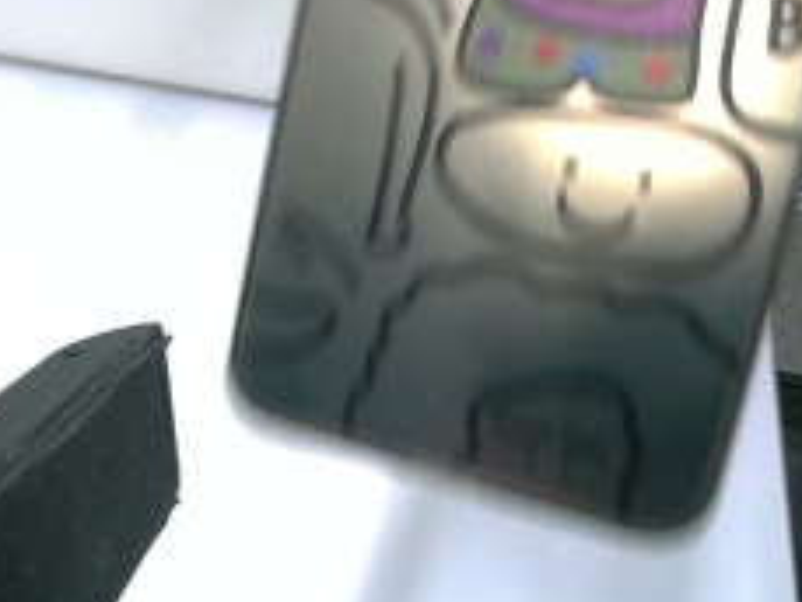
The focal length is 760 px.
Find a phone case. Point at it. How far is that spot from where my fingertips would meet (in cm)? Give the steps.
Where the fingertips would meet: at (506, 358), depth ~ 11.4 cm
Phone case: at (569, 43), depth ~ 11.5 cm
Forward = object depth - fingertip depth = 11.5 - 11.4 = 0.1 cm
Right of the fingertips ~ 1.0 cm
Down from the fingertips ~ -4.8 cm
Straight-line distance = sqrt(forward**2 + right**2 + down**2) = sqrt(0.1**2 + 1.0**2 + (-4.8)**2) = 4.9 cm
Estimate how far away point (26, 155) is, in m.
0.277
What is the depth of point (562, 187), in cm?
11.7
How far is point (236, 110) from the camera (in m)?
0.301
